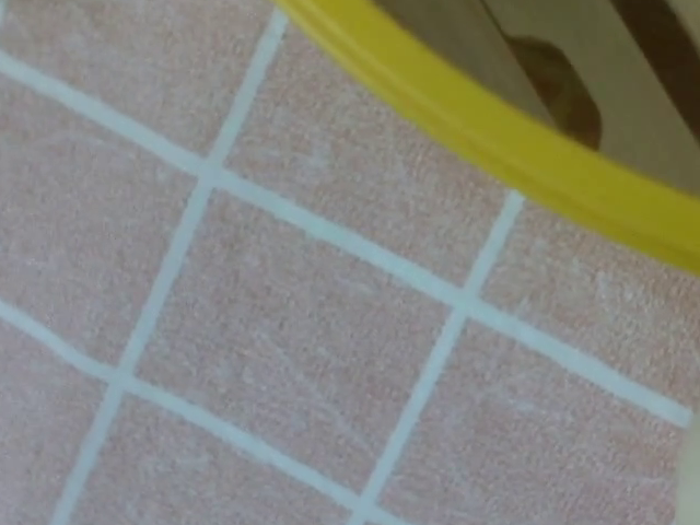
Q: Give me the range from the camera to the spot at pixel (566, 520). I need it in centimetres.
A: 15.5
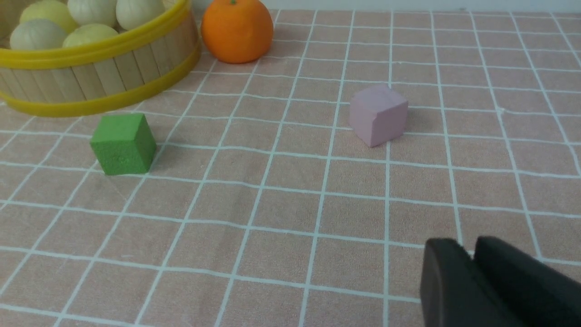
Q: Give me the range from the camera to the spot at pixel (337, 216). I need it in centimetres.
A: 27.1
